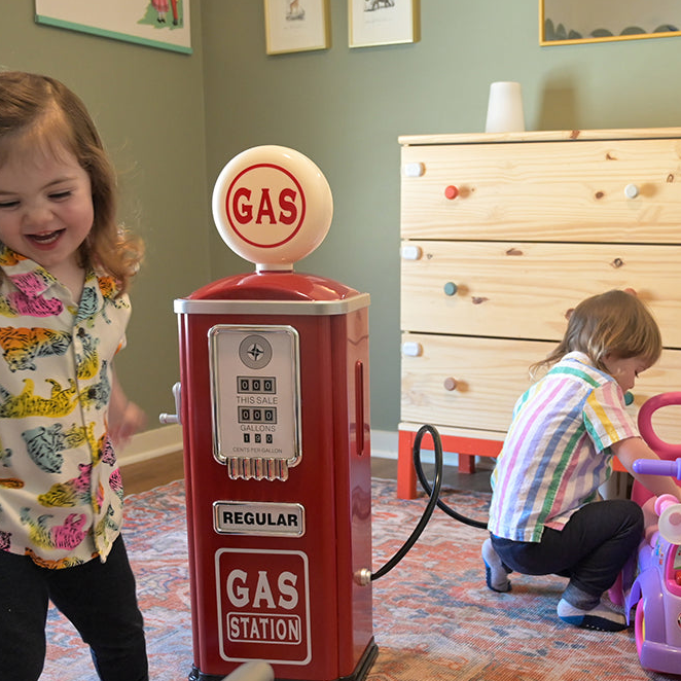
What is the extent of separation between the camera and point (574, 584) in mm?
2007

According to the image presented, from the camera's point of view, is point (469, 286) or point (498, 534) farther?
point (469, 286)

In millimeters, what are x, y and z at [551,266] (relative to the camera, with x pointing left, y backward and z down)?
(-549, -2655, -190)

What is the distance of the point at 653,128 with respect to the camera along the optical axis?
9.28ft

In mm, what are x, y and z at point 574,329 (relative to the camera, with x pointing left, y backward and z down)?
(-474, -2066, -21)

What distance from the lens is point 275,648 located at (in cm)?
171

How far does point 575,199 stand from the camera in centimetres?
262

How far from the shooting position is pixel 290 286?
163cm

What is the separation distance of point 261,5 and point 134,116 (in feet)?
2.02

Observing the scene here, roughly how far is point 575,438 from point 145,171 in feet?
6.86

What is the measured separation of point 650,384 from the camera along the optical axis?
2576 millimetres

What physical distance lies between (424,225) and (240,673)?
84.8 inches

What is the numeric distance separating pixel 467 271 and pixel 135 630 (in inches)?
60.8

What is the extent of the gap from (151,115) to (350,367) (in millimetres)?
2154

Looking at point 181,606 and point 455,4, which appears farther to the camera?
point 455,4

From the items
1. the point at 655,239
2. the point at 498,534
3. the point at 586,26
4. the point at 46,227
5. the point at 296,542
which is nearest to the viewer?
the point at 46,227

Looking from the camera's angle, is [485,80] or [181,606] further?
[485,80]

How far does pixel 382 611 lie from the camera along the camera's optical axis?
208cm

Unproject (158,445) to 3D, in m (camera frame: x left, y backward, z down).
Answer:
(0.66, -3.67, 0.39)

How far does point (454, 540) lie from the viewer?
2.53 metres

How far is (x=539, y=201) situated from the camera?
8.71 feet

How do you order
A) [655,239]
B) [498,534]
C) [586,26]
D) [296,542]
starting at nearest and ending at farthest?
[296,542], [498,534], [655,239], [586,26]

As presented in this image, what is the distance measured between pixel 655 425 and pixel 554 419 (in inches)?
27.8
